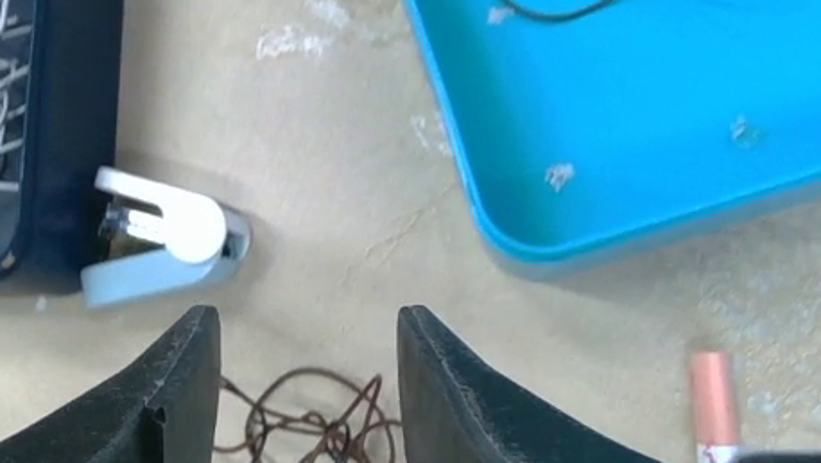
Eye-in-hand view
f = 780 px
1. Tell me the sideways offset of the marker relative to the end effector.
(1) right: 132 millimetres (2) left: 132 millimetres
(1) right: 132 millimetres
2. At what distance from the camera does the marker appear?
(1) 916 millimetres (2) 252 millimetres (3) 132 millimetres (4) 480 millimetres
(2) 252 millimetres
